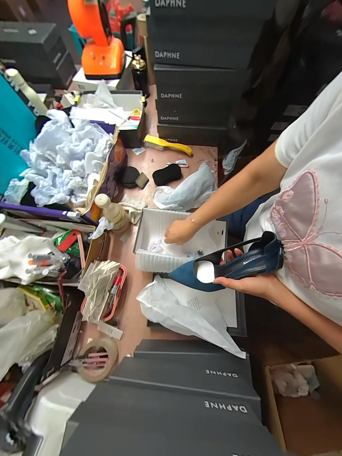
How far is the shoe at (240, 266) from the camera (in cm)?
36.3
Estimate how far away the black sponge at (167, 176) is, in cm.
67.4
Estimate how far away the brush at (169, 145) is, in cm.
71.7
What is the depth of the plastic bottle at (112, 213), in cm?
53.0
